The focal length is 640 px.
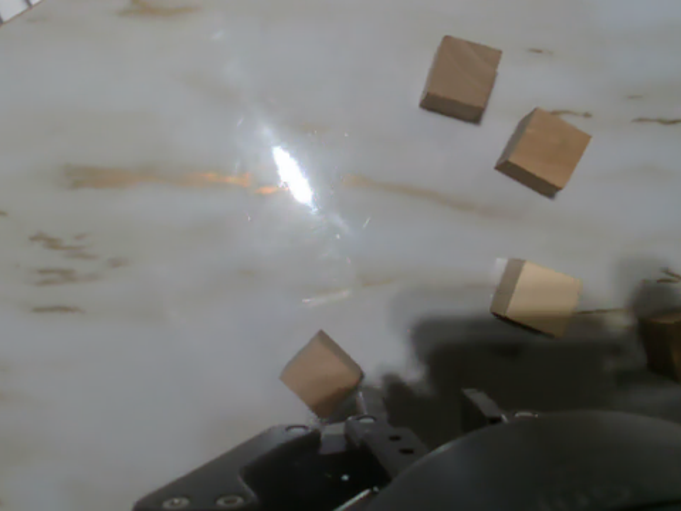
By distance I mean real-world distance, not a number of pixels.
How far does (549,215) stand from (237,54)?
18.8 centimetres

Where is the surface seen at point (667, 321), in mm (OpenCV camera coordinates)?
(160, 32, 322)

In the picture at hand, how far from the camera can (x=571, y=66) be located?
345 millimetres

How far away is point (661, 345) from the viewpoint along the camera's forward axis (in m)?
0.329

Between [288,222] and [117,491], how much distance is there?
176 mm

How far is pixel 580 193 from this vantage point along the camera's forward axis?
34.6cm

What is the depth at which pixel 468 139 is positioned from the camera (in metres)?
0.345

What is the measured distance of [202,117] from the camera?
346 mm

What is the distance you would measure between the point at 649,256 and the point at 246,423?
23.2 cm

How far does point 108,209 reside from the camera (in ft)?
1.136

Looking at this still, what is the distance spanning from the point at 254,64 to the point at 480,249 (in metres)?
0.157

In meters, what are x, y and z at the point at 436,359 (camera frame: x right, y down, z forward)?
(0.051, 0.056, 0.347)

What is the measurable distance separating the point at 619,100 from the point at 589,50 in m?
0.030

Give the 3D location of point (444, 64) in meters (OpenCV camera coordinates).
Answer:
(0.051, -0.093, 0.315)

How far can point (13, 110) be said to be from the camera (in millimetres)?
346

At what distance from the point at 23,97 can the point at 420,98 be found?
21.6 cm

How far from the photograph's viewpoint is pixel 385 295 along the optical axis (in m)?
0.347

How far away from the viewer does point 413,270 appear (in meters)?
0.346
